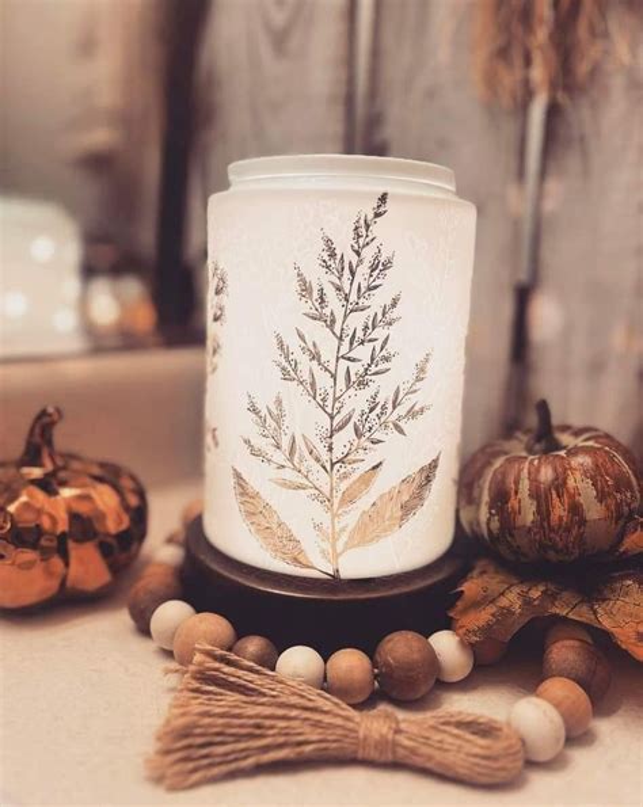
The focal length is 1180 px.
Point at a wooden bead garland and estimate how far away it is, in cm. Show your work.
Location: (392, 662)
Edge pixels: (128, 605), (596, 699)
Size in the image = sqrt((596 - 128)^2 + (699 - 605)^2) = 477 px
True size ≈ 16.5 cm
Depth = focal length * true size / size in the image = 1180 * 16.5 / 477 = 40.8 cm
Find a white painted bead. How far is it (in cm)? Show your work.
Location: (537, 727)
Edge pixels: (524, 697), (552, 758)
Size in the image = sqrt((552 - 524)^2 + (758 - 697)^2) = 67 px
True size ≈ 2.1 cm
Depth = focal length * true size / size in the image = 1180 * 2.1 / 67 = 37.0 cm
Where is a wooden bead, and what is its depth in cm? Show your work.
Location: (578, 666)
Edge pixels: (547, 648), (609, 682)
Size in the image = sqrt((609 - 547)^2 + (682 - 648)^2) = 71 px
True size ≈ 2.5 cm
Depth = focal length * true size / size in the image = 1180 * 2.5 / 71 = 41.5 cm
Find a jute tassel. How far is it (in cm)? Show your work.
Location: (311, 730)
Edge pixels: (167, 716), (520, 749)
Size in the image = sqrt((520 - 167)^2 + (749 - 716)^2) = 355 px
True size ≈ 11.3 cm
Depth = focal length * true size / size in the image = 1180 * 11.3 / 355 = 37.6 cm
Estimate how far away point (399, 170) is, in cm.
41.6
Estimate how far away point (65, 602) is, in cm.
48.5
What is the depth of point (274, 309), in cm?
42.0
